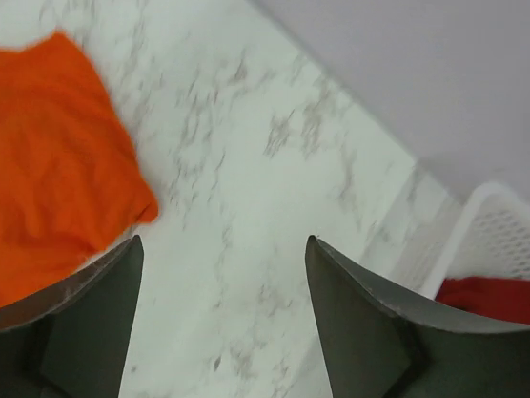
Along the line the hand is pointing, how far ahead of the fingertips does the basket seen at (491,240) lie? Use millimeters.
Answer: Approx. 155 millimeters
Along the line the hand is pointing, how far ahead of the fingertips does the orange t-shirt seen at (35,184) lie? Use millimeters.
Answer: Approx. 139 millimeters
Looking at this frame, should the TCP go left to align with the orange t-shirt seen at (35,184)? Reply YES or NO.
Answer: YES
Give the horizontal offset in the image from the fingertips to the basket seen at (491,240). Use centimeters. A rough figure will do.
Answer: 31 centimeters right
